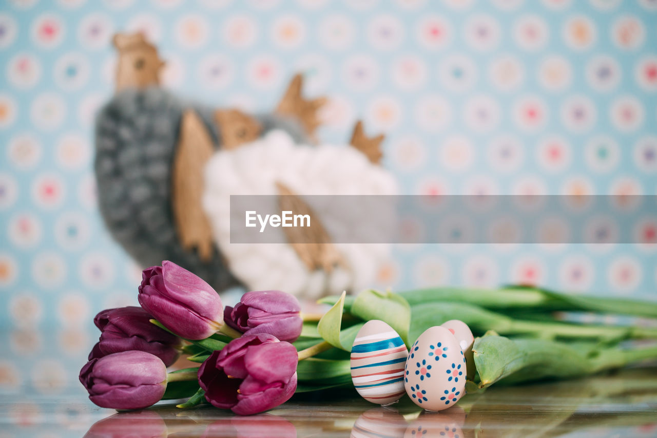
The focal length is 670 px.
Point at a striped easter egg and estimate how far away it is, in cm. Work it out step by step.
Position in the image: (378, 363)
Endpoints: (375, 320), (381, 404)
Span in pixels = √((381 − 375)² + (404 − 320)²) = 84 px
Physical span ≈ 4.4 cm
Distance = focal length × physical span / span in pixels = 670 × 4.4 / 84 = 35.1 cm
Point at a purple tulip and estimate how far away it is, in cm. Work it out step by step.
Position in the image: (250, 375)
Endpoints: (201, 386), (297, 362)
Span in pixels = √((297 − 201)² + (386 − 362)²) = 99 px
Physical span ≈ 4.7 cm
Distance = focal length × physical span / span in pixels = 670 × 4.7 / 99 = 31.8 cm
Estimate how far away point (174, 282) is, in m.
0.33
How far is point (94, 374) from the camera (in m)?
0.32
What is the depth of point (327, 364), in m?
0.37
